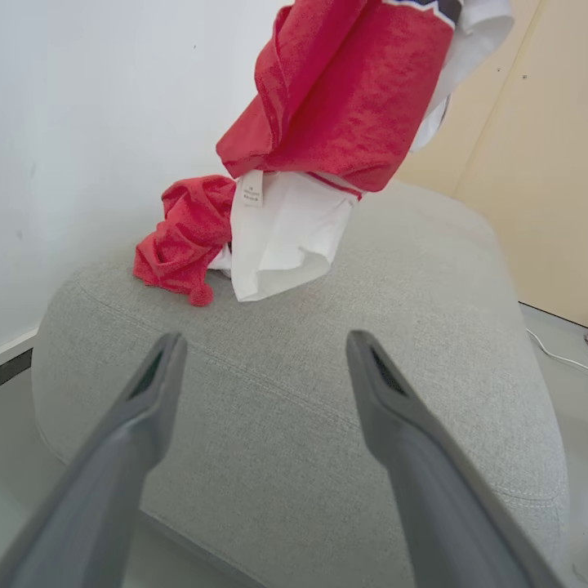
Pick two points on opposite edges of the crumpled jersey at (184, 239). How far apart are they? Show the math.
Actual span ~ 11.4 cm
Opposite edges: (169, 291), (203, 176)
Span in pixels = sqrt((203 - 169)**2 + (291 - 176)**2) = 120 px
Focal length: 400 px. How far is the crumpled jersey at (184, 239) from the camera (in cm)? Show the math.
Distance = focal length * actual span / span in pixels = 400 * 11.4 / 120 = 38.0 cm
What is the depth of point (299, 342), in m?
0.379
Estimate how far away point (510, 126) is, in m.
1.305
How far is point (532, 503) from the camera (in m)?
0.319
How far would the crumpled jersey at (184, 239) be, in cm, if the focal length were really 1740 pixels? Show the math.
Distance = focal length * actual span / span in pixels = 1740 * 11.4 / 120 = 165.3 cm
